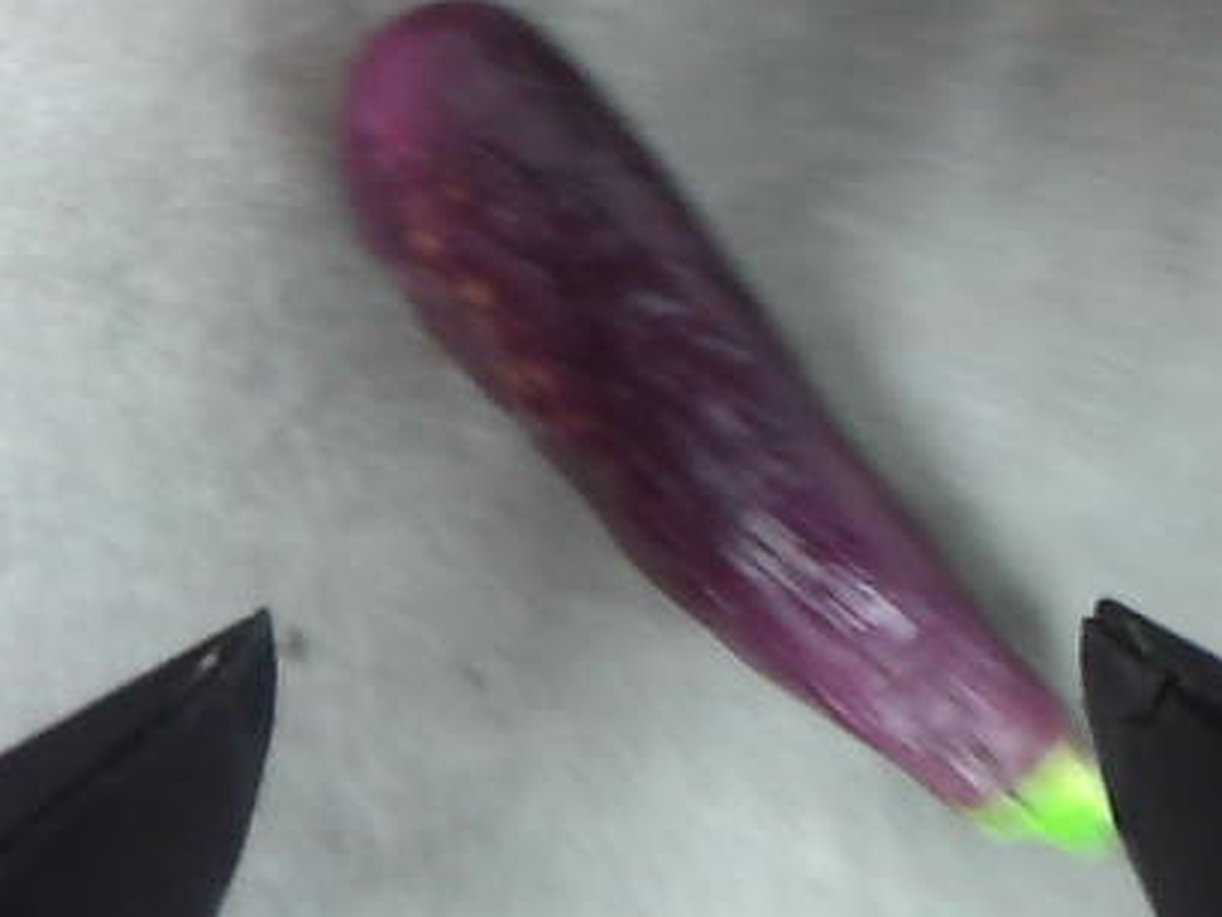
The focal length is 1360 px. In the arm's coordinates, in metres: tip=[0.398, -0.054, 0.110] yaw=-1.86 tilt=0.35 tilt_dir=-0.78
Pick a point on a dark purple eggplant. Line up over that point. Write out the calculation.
Dark purple eggplant: pixel (537, 238)
Where the gripper would land: (602, 533)
Error right in the picture ≈ -0.010 m
Error up in the picture ≈ 0.044 m
Picture right, in the arm's axes = (cos(yaw), sin(yaw)) = (cos(-1.86), sin(-1.86)) = (-0.285, -0.958)
Picture up, in the arm's axes = (-sin(yaw), cos(yaw)) = (0.958, -0.285)
Move = error right · picture right + error up · picture up = -0.010 · (-0.285, -0.958) + 0.044 · (0.958, -0.285) = (0.045, -0.003) m
Goal = tip + move = (0.398, -0.054) + (0.045, -0.003) = (0.443, -0.057) m
Distance to move = √(0.045² + (-0.003)²) = 0.045 m
Lined up before the move (within 0.02 m)? 0.045 ≥ 0.02, so no
